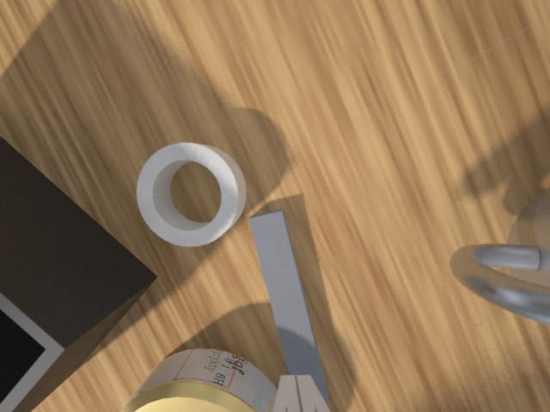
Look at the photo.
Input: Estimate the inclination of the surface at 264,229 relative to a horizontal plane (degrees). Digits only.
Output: 0
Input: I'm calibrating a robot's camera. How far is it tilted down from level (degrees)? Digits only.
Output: 80
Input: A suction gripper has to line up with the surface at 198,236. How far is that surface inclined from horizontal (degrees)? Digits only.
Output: 0
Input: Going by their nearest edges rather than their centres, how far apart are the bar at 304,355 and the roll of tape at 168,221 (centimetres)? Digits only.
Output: 0.5
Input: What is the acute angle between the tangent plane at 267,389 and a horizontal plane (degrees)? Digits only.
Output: 90
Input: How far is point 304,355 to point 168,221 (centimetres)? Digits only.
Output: 9.4
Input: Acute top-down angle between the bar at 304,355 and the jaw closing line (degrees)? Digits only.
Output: 75
